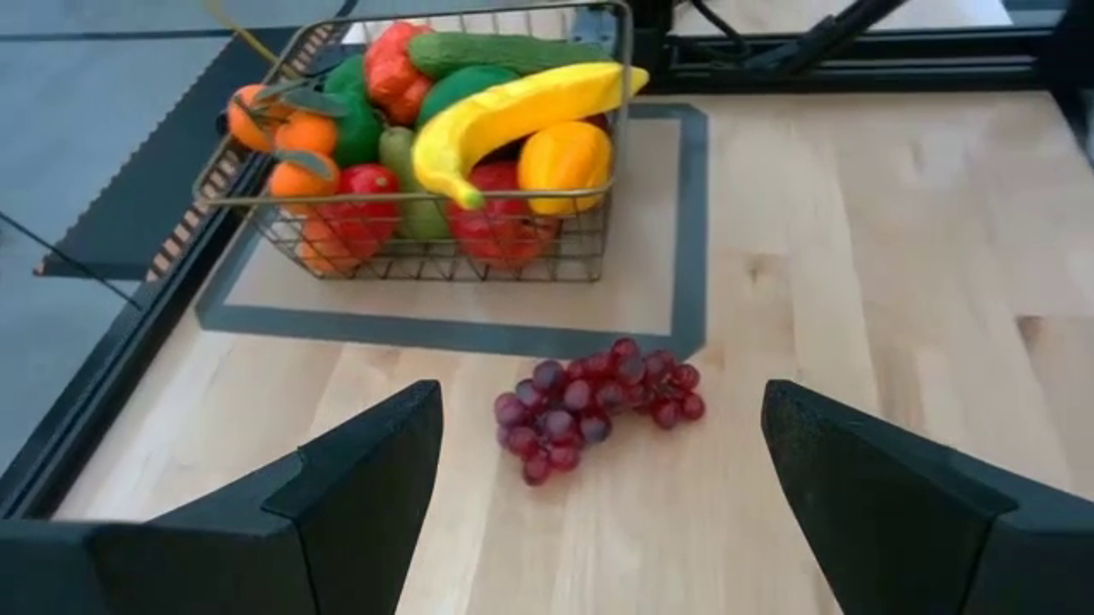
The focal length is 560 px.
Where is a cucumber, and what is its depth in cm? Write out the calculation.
Pixel: (447, 52)
Opposite edges: (409, 56), (609, 56)
Apparent size = 609 − 409 = 200 px
Real size ≈ 14.7 cm
Distance from the camera = focal length × real size ÷ apparent size = 560 × 14.7 ÷ 200 = 41.2 cm
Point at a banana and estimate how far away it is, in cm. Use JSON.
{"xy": [571, 93], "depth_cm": 36.8}
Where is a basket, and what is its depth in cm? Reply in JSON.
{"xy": [534, 248], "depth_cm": 41.0}
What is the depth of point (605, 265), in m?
0.43
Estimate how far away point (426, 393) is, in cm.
9.9
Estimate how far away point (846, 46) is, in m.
0.52
